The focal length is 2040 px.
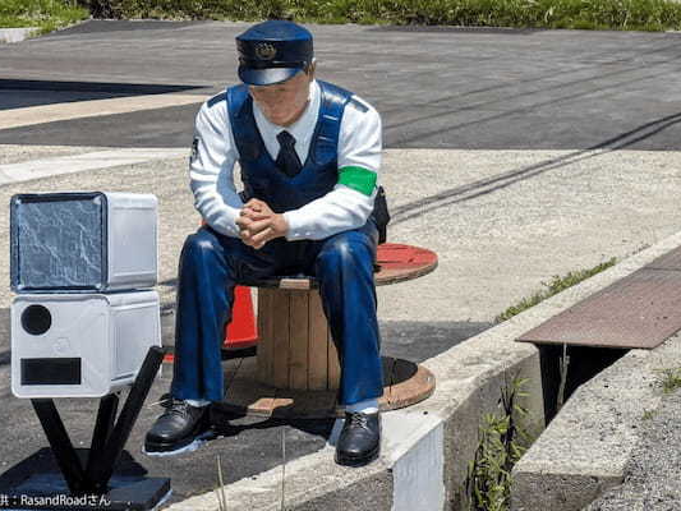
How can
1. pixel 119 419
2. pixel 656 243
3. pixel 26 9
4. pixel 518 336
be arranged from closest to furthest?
pixel 119 419 → pixel 518 336 → pixel 656 243 → pixel 26 9

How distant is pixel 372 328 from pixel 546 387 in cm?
212

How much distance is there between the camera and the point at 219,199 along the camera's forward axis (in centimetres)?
691

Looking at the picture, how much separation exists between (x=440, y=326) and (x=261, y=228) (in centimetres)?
317

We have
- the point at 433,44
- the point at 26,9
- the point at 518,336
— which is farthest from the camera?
the point at 26,9

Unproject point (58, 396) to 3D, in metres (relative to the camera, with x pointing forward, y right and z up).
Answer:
(5.74, -0.80, -0.40)

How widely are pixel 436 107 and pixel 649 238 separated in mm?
10116

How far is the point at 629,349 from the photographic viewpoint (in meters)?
8.40

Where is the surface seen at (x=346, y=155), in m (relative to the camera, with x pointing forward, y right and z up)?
(6.95, 0.02, 0.34)

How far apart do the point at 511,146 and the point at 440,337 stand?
9260mm

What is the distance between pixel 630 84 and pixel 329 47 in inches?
348

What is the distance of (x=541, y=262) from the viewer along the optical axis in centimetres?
1166

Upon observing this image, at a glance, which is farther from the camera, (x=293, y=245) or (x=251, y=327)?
(x=251, y=327)

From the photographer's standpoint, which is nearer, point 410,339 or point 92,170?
point 410,339

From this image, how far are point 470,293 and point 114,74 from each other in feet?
61.1

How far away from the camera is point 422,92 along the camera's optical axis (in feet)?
81.3

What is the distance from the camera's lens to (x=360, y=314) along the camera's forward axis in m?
6.63

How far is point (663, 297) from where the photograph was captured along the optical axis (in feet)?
31.4

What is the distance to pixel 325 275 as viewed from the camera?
667 centimetres

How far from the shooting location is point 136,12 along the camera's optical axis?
139ft

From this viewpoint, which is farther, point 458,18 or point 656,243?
point 458,18

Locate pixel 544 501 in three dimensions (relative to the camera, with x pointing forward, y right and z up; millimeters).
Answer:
(6768, 679, -817)

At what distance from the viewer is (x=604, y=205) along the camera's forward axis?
14.3m
